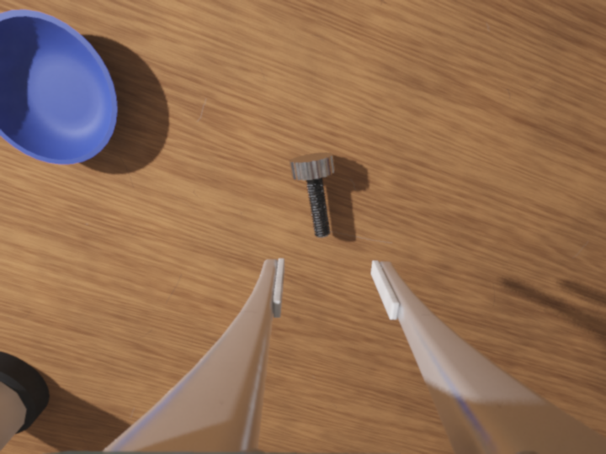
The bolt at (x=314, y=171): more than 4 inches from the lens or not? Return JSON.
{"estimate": true}

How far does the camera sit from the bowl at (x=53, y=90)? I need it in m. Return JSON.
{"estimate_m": 0.209}

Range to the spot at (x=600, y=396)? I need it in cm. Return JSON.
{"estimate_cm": 31.1}

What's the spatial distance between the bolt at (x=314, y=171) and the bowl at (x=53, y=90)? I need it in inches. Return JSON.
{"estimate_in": 6.8}

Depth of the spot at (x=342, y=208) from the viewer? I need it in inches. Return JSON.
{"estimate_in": 9.5}

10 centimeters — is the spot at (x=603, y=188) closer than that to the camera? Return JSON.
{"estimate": false}

